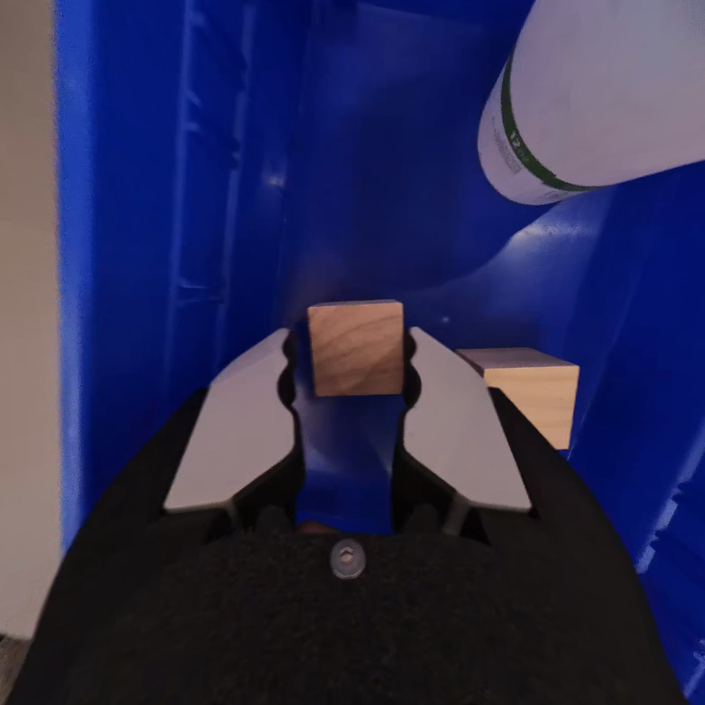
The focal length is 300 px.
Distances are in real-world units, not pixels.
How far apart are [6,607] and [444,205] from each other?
0.391 metres

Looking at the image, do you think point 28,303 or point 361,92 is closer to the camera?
point 361,92

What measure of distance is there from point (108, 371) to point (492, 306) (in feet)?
0.529

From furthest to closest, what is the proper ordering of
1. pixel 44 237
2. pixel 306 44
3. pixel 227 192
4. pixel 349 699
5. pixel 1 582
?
pixel 1 582 → pixel 44 237 → pixel 306 44 → pixel 227 192 → pixel 349 699

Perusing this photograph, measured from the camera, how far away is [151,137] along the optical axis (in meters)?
0.068

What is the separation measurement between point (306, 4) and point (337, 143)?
5.0 centimetres

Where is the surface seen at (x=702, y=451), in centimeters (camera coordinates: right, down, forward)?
(13.8, 3.9, 11.6)

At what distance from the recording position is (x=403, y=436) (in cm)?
7.5

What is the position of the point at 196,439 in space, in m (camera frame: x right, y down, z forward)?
(-0.039, 0.022, 0.074)

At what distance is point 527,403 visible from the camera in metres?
0.127

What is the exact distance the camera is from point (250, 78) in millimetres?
98

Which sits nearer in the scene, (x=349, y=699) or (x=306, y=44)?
(x=349, y=699)

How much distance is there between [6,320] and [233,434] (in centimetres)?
19.3

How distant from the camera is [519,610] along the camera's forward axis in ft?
0.142

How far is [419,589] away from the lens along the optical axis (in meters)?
0.045

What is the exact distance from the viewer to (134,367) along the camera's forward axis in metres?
0.078

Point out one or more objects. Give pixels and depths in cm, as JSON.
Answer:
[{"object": "blue bin", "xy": [183, 198], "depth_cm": 8.2}, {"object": "wooden cube", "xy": [356, 351], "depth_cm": 12.4}, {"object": "white paper cup", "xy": [595, 99], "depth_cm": 7.2}]

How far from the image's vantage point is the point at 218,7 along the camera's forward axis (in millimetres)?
79
